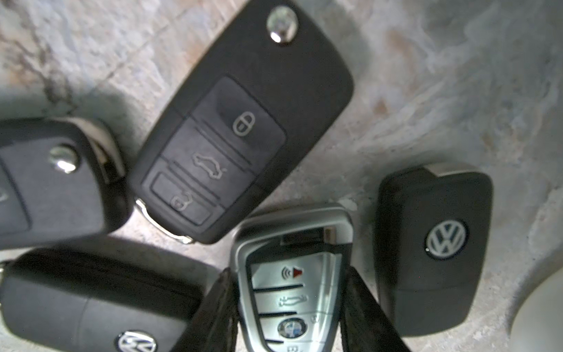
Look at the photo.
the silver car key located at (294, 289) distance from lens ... 79 mm
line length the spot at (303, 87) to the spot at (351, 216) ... 48 mm
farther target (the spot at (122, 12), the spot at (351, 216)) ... the spot at (351, 216)
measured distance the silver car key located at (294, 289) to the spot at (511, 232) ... 91 mm
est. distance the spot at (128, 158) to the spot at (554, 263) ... 174 mm
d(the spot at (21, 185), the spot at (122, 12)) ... 50 mm
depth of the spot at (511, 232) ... 93 mm
